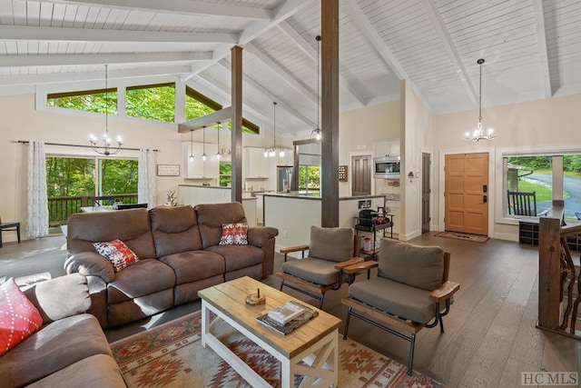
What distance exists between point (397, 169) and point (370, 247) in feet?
8.59

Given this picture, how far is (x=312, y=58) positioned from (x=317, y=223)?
3.60 metres

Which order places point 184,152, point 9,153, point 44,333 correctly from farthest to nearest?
point 184,152
point 9,153
point 44,333

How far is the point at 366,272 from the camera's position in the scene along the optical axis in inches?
154

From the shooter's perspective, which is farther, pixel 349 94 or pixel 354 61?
pixel 349 94

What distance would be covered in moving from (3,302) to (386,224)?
4.38 m

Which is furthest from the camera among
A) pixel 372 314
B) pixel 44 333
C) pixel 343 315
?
pixel 343 315

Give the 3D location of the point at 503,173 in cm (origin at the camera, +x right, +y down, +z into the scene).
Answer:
(468, -46, 604)

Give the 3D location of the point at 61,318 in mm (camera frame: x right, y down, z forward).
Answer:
(-1503, 816, 1803)

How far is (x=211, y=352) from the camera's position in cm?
216

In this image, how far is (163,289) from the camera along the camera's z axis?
2.75 meters

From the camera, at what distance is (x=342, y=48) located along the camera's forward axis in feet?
17.5

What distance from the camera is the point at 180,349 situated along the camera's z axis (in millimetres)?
2195

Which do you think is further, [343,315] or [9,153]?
[9,153]

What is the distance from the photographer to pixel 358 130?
7516 millimetres

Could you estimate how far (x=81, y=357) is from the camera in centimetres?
144

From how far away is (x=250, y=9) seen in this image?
4.24 meters

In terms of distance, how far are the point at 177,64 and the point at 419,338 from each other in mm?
7565

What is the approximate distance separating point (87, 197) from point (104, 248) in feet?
16.2

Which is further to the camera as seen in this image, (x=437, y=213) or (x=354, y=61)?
(x=437, y=213)

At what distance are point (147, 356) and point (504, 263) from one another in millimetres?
5017

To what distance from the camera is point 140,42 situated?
166 inches

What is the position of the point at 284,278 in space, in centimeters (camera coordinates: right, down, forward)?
(-6, 91, 298)
